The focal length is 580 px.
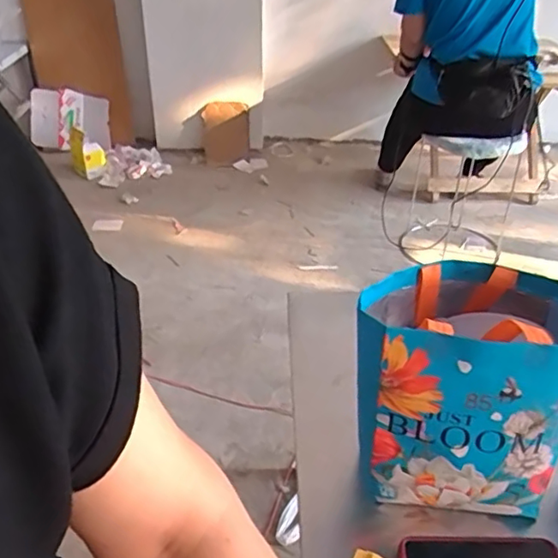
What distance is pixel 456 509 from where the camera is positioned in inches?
26.34

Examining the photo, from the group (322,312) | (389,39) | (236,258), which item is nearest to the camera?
(322,312)

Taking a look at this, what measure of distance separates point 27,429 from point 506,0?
1.803 metres

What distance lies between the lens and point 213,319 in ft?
6.030

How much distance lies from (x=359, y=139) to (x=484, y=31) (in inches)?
47.97

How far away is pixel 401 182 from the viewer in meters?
2.671

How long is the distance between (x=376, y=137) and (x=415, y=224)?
65.3 centimetres

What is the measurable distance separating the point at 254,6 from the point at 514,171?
4.371 ft

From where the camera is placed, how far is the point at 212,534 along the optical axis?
33.0cm

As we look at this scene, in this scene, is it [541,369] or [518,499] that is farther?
[518,499]

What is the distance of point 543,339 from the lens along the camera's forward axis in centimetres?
55.1

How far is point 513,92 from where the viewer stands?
171.6cm

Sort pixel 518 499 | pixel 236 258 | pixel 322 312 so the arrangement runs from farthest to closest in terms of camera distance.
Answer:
1. pixel 236 258
2. pixel 322 312
3. pixel 518 499

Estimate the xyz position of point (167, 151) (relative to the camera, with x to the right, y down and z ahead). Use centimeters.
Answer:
(-54.8, -62.7, 286.4)

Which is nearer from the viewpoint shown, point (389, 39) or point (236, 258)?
point (236, 258)

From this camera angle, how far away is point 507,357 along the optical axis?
54.7 cm

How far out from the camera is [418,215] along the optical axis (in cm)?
233.8

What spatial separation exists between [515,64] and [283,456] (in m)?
1.276

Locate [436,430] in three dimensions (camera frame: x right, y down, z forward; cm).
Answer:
(16.6, 16.0, 60.4)

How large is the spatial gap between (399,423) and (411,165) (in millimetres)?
2277

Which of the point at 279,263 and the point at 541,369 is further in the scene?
the point at 279,263

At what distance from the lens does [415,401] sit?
23.43 inches

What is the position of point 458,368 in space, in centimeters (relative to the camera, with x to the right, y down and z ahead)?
(17.6, 8.8, 56.5)
